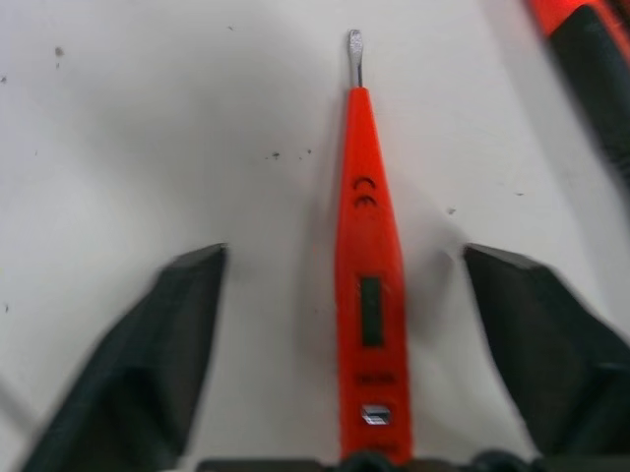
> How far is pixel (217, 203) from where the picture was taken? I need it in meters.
about 0.105 m
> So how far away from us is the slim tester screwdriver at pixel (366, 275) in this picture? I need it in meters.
about 0.094 m
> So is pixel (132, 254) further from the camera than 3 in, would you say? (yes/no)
yes
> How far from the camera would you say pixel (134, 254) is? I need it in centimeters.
about 10.3 cm
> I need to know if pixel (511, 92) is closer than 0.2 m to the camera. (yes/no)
yes
